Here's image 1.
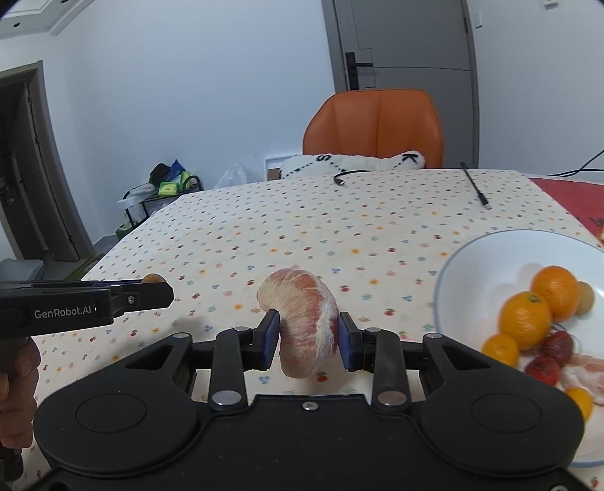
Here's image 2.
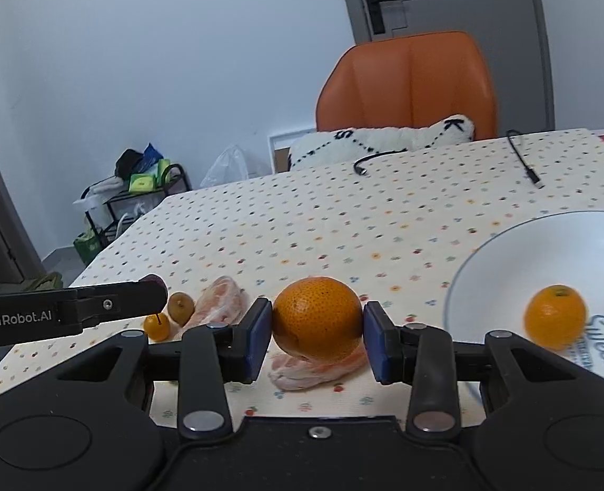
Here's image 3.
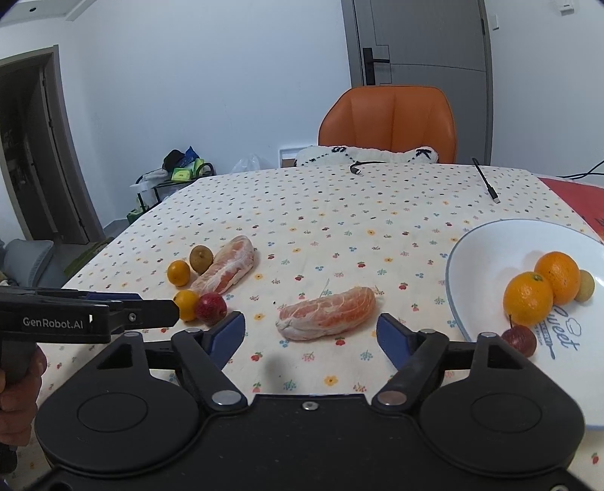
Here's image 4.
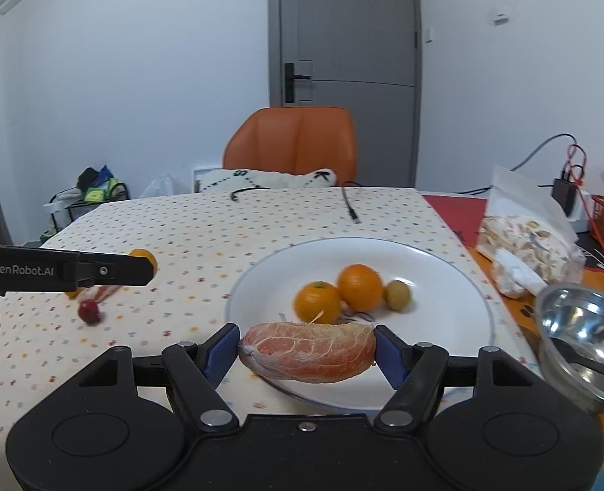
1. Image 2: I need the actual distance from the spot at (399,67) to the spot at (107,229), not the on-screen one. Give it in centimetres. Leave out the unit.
189.6
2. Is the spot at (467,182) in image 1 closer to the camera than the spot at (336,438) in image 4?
no
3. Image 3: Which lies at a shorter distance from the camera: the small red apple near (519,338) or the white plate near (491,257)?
small red apple
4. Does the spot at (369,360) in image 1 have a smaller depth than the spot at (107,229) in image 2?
yes
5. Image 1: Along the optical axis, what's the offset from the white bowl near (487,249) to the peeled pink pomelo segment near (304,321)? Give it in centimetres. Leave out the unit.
-6.3
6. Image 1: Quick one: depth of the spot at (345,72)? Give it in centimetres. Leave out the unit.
139.7
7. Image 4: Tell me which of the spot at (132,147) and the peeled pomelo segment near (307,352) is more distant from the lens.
spot at (132,147)
